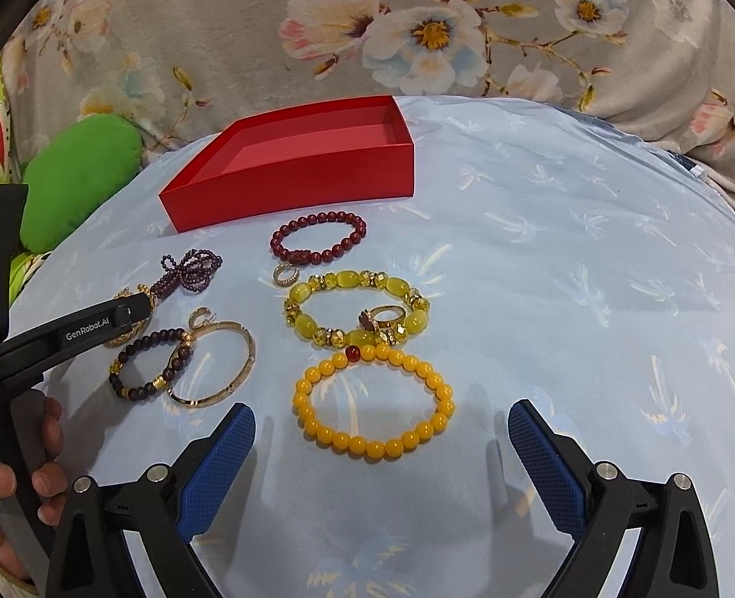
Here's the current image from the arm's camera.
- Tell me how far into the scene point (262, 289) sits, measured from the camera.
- 0.197 meters
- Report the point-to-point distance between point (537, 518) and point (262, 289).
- 0.197 meters
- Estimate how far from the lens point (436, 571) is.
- 0.081 meters
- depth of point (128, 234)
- 0.294 meters
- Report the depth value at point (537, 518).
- 0.087 meters
